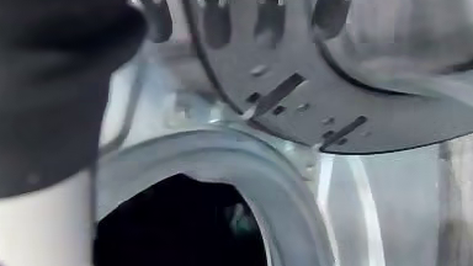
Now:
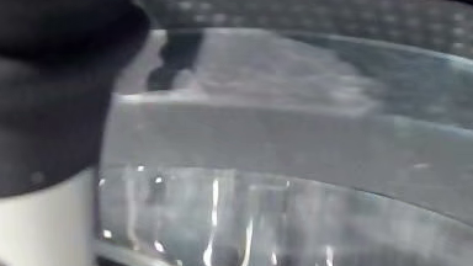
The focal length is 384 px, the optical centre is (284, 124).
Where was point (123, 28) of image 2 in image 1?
on the gripper
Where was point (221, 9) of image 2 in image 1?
moved
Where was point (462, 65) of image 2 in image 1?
moved
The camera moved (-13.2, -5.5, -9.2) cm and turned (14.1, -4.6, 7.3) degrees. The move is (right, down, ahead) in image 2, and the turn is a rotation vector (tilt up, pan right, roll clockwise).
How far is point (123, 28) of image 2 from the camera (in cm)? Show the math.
Same point in image 1: it moves with the camera, so can't triangulate
Depth ≈ 10.4 cm
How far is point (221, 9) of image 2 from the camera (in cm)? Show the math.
Same point in image 1: it moved, so can't triangulate
Depth ≈ 10.1 cm
